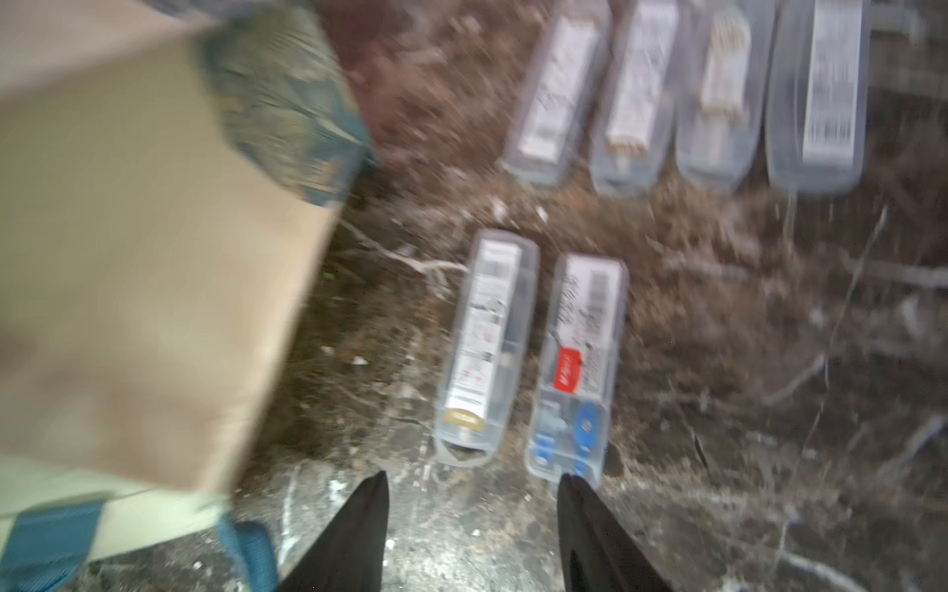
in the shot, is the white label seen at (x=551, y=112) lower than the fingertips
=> no
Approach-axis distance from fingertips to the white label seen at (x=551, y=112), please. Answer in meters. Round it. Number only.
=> 0.20
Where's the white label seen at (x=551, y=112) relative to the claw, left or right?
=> right
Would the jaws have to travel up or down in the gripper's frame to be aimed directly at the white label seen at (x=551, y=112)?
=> up
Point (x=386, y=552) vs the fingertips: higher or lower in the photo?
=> lower
